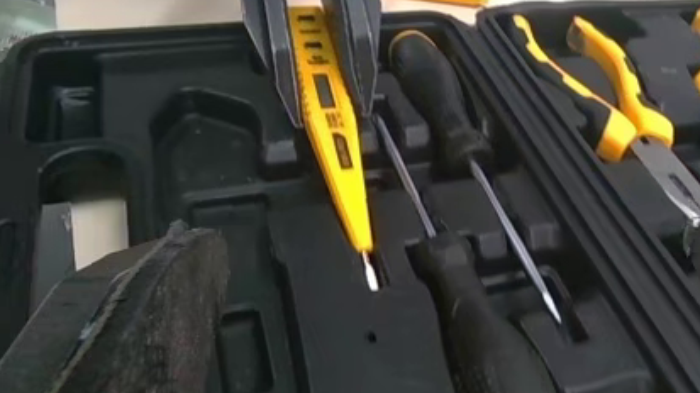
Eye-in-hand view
Operator: Is the yellow tester wider than 1.1 in in width? Return a boolean.
Robot: false
Operator: So if the screwdriver at pixel (426, 77) were to go to where the yellow tester at pixel (333, 129) is, what's that move in the camera's left/right, up/down and forward/back?
Robot: 1.4 in left, 1.0 in down, 1.3 in back
